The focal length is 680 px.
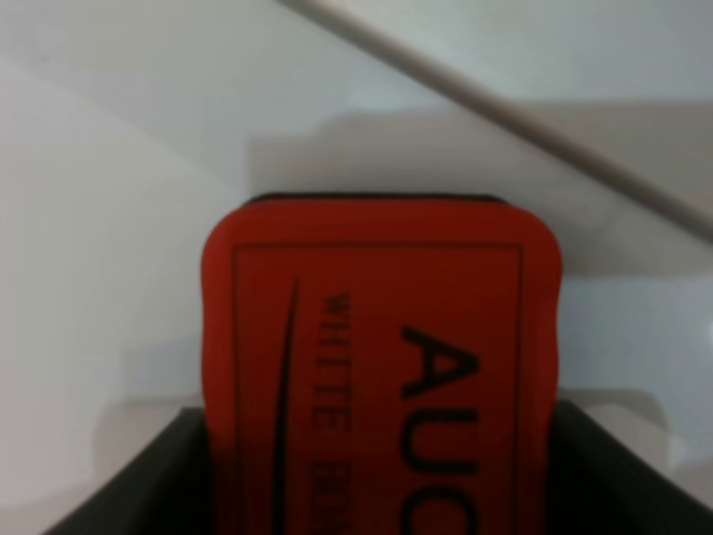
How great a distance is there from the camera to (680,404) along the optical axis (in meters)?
0.134

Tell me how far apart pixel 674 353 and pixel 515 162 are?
4.9 centimetres

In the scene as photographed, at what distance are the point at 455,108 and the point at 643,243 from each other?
0.142 feet

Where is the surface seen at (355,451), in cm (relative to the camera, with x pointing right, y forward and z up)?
(-0.1, 11.3, -3.1)

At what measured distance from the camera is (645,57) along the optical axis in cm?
11.7

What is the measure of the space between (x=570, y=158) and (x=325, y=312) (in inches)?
2.07

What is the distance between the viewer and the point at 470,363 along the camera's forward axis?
0.367 ft

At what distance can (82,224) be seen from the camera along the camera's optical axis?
0.127 meters

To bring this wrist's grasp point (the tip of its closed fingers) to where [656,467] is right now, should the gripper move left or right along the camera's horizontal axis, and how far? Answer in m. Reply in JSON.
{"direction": "right", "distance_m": 0.040}

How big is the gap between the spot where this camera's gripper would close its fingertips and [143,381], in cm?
4.8

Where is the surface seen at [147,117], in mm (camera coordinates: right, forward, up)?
(-38, 122, 27)

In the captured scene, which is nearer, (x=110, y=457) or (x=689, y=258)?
(x=110, y=457)

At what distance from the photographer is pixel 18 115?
12.3 cm

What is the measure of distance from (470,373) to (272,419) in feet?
0.111

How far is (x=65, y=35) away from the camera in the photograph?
11.9cm

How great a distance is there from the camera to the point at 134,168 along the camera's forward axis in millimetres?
125

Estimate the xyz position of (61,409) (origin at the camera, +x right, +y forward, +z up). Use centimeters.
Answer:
(-5.9, 13.6, -2.8)

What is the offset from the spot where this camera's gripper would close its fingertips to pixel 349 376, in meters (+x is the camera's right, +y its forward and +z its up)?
(-0.004, -0.008, 0.012)

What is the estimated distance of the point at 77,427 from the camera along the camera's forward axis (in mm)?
137

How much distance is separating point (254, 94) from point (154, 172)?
0.077ft

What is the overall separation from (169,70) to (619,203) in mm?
84

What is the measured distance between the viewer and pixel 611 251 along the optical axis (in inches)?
5.00
